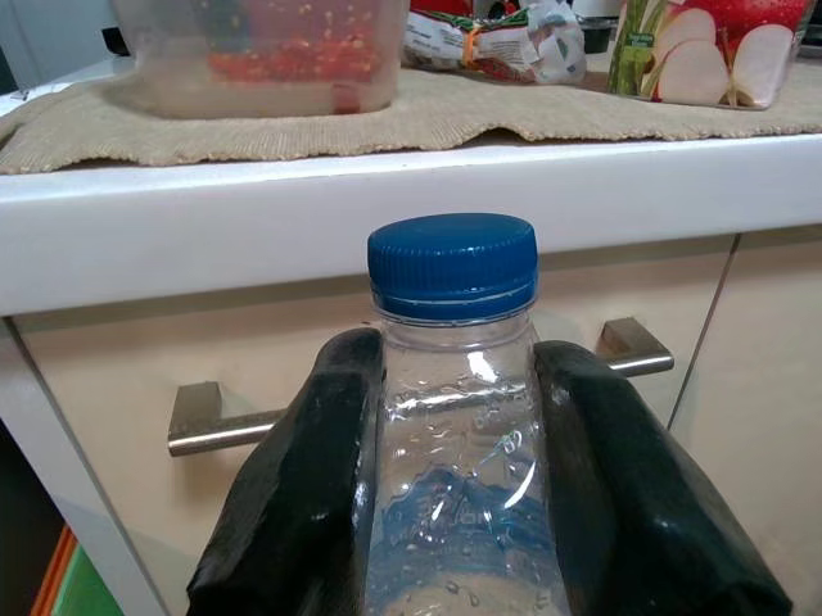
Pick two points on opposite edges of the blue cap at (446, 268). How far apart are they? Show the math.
Physical size ~ 2.8 cm
Endpoints: (369, 268), (536, 268)
Size in pixels = 536 - 369 = 167 px
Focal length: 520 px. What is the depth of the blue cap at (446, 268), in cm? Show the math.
Depth = focal length * physical size / size in pixels = 520 * 2.8 / 167 = 8.7 cm
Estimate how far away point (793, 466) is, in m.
0.328
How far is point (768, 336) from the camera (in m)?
0.256
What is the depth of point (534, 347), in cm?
9.4
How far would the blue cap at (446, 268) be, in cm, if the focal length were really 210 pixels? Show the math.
Depth = focal length * physical size / size in pixels = 210 * 2.8 / 167 = 3.5 cm
